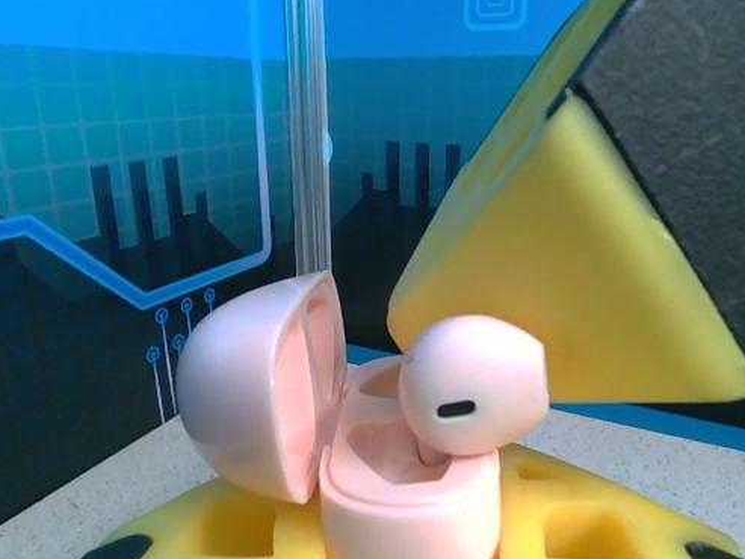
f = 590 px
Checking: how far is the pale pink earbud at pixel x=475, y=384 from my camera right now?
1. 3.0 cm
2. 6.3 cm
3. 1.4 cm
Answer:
2.
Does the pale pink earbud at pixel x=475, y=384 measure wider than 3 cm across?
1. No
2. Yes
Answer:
1.
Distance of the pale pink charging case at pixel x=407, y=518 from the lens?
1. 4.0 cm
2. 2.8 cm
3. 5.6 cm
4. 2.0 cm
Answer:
3.
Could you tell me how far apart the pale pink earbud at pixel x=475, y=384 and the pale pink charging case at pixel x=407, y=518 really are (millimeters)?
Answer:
15 mm
